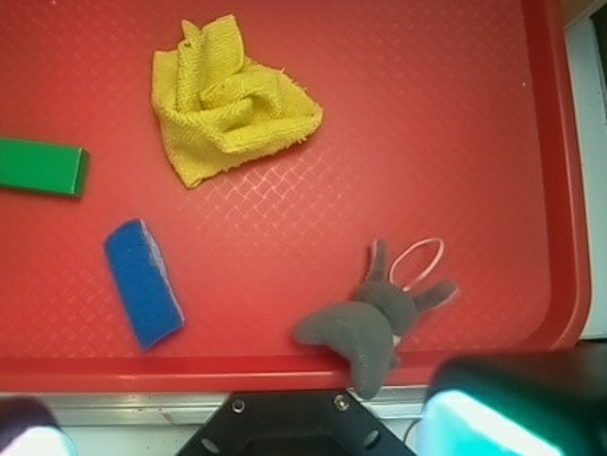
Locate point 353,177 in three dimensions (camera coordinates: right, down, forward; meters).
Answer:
(0.031, -0.031, 0.301)

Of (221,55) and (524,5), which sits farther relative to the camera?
(524,5)

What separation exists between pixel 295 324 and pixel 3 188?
0.641ft

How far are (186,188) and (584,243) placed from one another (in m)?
0.246

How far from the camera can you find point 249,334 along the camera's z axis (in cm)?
28.0

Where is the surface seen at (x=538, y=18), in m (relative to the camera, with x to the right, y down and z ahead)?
(0.155, -0.138, 0.326)

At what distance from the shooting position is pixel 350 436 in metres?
0.244

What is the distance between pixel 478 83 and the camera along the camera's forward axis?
320 mm

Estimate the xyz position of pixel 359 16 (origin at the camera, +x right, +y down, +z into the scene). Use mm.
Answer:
(36, -136, 316)

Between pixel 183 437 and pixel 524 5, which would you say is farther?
pixel 524 5

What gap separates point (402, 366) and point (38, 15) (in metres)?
0.315

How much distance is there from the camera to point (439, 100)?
1.033 ft

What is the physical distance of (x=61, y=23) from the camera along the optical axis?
0.292 metres

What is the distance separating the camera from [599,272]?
317mm

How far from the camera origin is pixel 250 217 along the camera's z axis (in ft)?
0.948

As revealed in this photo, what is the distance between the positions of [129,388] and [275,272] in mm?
108

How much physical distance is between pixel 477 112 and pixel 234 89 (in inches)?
6.22

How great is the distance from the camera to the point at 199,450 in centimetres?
24.3

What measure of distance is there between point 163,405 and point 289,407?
0.255 feet

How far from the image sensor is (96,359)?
267 millimetres
